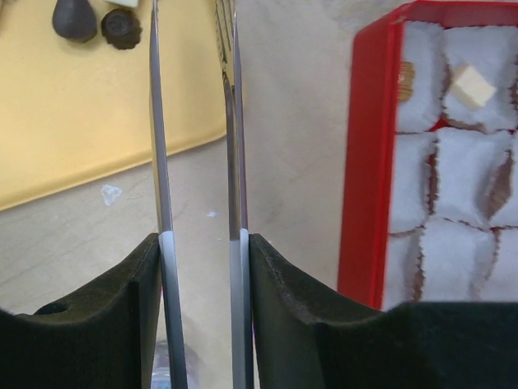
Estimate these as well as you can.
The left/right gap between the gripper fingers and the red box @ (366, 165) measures 0.120 m to the right.
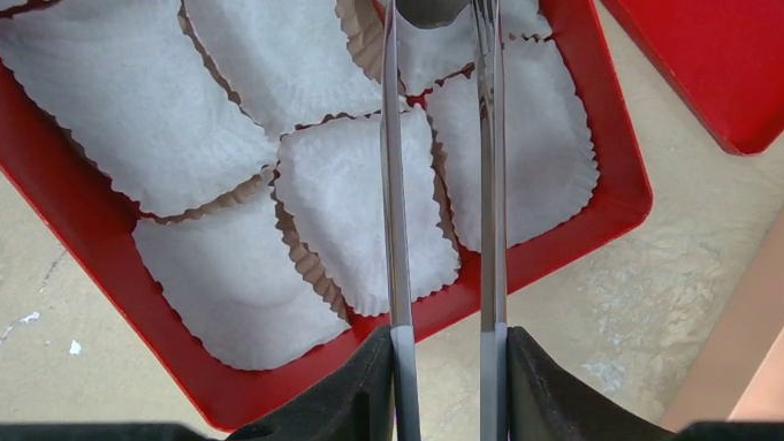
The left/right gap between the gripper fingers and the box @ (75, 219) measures 0.129 m to the left.
